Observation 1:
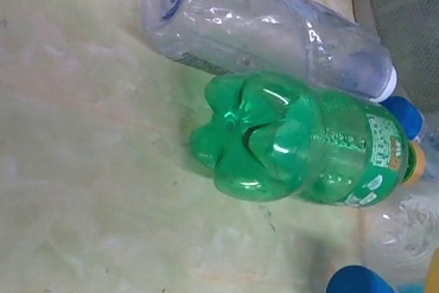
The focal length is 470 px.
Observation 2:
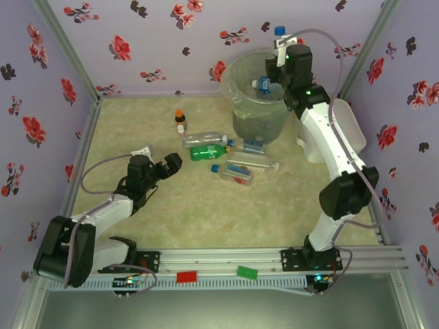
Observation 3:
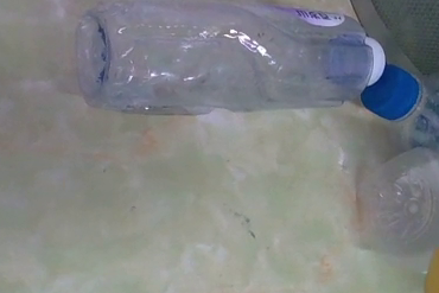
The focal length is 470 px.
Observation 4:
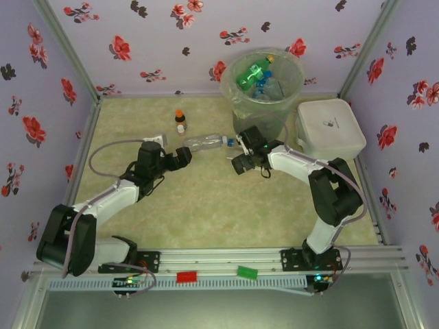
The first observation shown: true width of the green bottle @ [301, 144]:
5.4 cm
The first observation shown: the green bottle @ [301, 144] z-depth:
19.7 cm
